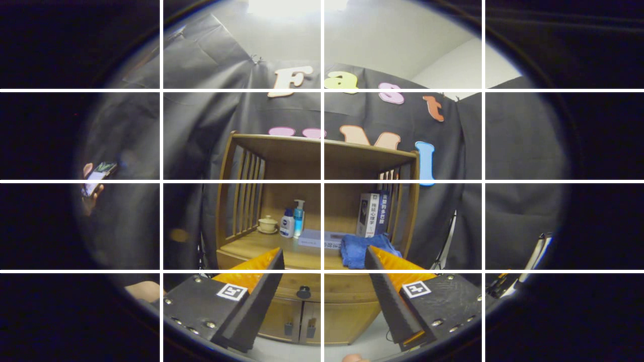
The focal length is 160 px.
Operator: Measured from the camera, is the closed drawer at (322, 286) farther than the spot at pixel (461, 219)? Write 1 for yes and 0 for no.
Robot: 0
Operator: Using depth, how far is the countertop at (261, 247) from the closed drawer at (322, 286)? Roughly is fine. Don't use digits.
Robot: ten inches
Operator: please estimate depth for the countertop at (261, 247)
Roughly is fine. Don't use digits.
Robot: nineteen inches
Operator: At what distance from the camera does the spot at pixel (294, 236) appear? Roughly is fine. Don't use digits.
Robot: twenty-six inches
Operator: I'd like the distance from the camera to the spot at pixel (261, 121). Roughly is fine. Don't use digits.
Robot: thirty-four inches
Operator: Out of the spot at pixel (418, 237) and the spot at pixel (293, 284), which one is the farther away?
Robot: the spot at pixel (418, 237)
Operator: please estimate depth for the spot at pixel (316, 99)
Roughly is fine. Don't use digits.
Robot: thirty-five inches
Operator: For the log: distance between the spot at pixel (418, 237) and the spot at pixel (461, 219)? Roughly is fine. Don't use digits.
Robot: sixteen inches
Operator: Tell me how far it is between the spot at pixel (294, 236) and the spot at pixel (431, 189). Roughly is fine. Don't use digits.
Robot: thirty-three inches
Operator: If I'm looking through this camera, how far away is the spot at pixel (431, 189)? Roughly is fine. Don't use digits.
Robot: thirty-four inches
